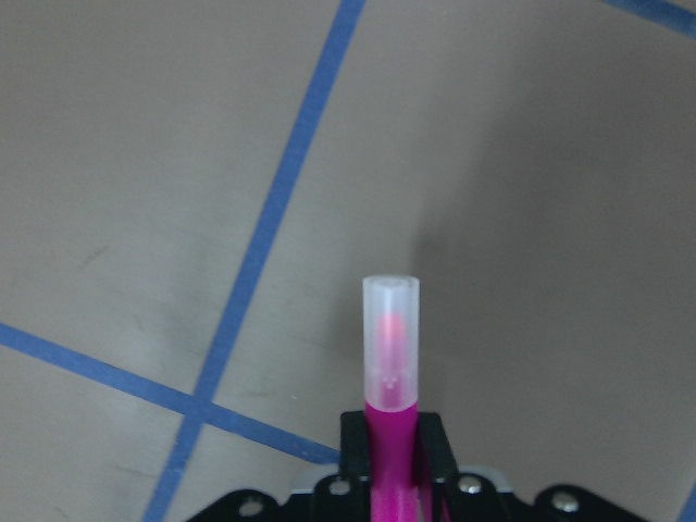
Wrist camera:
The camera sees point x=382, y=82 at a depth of 22.3 centimeters.
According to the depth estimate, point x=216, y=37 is 22.2 centimeters from the camera.
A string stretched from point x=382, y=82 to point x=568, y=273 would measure 12.1 centimeters.
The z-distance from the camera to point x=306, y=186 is 22.8 centimeters.
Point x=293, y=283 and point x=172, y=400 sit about 8.0 centimeters from each other.
